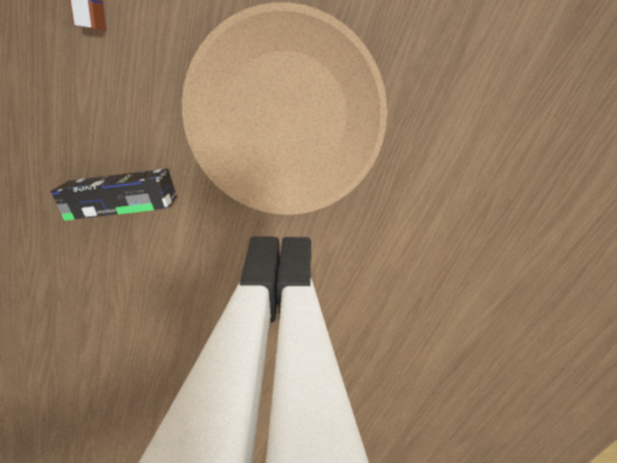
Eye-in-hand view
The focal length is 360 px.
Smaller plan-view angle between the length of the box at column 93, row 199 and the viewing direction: 83 deg
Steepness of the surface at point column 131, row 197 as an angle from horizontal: 0 deg
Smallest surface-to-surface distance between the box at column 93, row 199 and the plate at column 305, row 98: 32 mm
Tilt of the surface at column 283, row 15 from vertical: 56 deg
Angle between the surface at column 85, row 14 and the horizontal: 0 deg
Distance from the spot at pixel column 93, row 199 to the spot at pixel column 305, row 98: 186 mm
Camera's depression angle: 63 deg
